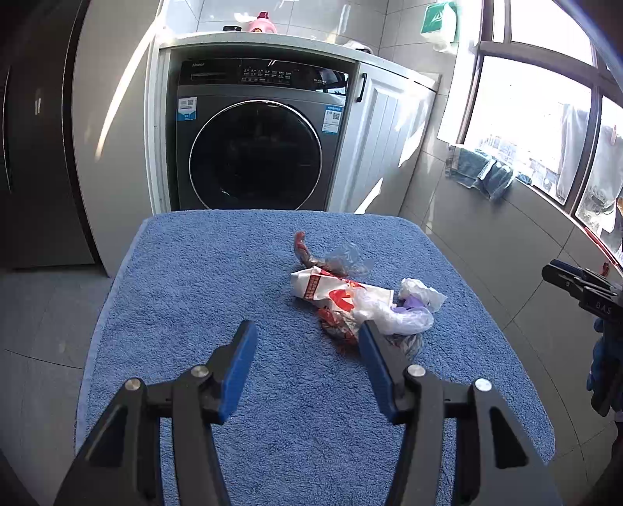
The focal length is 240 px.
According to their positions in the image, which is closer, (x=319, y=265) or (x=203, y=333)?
(x=203, y=333)

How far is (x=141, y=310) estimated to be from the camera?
9.09 inches

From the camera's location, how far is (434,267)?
404 millimetres

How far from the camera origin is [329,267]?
1.034 feet

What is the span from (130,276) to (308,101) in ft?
2.441

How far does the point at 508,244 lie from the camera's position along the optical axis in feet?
1.921

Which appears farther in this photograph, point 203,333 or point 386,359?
point 203,333

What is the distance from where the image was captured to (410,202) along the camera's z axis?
1.068 metres

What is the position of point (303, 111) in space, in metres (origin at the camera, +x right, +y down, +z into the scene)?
(-0.014, -0.514, 0.701)

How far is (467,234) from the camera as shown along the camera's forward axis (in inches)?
30.12

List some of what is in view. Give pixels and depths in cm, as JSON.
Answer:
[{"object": "dark washing machine", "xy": [253, 144], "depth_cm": 72.2}, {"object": "white crumpled tissue", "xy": [423, 292], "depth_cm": 28.3}, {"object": "red-and-white wrapper", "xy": [335, 290], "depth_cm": 28.5}, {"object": "blue towel-covered table", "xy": [218, 280], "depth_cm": 29.9}, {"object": "white cabinet", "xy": [386, 140], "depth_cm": 87.9}, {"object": "dark red wrapper", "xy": [337, 325], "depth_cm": 24.7}]

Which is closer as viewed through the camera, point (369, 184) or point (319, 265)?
point (319, 265)

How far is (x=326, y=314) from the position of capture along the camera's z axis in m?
0.262

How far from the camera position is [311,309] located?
28.9 cm

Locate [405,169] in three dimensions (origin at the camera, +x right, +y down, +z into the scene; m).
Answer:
(0.459, -0.434, 0.996)

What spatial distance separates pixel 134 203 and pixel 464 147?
1.255m

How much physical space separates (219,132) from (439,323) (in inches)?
31.06

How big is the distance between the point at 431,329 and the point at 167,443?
0.333 metres
